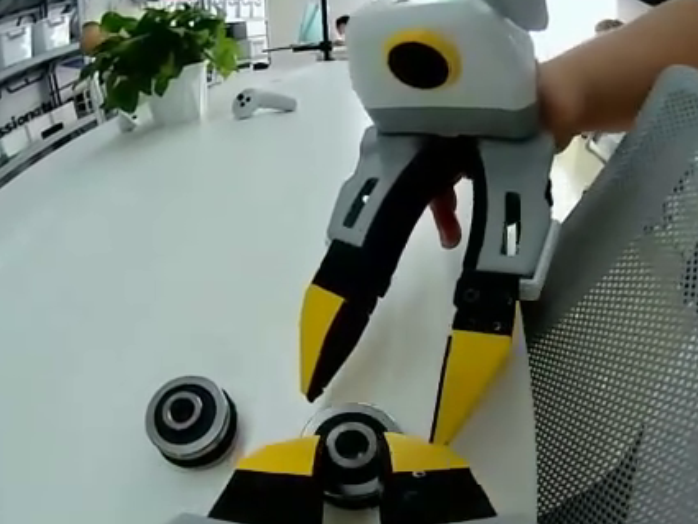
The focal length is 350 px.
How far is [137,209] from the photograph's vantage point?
0.334 metres

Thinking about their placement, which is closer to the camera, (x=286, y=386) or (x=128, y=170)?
(x=286, y=386)

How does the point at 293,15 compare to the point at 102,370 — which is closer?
the point at 102,370

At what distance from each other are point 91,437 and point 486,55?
25.0 cm

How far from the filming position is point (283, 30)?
4344 millimetres

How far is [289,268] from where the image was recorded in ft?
0.776

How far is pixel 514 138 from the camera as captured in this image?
12.7cm

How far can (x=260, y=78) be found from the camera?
3.838ft

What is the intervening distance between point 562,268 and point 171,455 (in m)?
0.239

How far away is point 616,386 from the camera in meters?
0.132

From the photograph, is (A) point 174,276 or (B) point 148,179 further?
(B) point 148,179

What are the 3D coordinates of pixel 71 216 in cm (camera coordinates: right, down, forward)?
(-36.8, -6.6, 35.0)

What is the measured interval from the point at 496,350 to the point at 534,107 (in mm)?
94

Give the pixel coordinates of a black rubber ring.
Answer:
(350, 449)

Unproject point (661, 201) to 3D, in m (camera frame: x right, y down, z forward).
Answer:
(0.169, -0.037, 0.131)

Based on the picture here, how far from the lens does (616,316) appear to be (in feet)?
0.491

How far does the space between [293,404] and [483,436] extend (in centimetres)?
9.1

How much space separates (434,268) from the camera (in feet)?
0.760
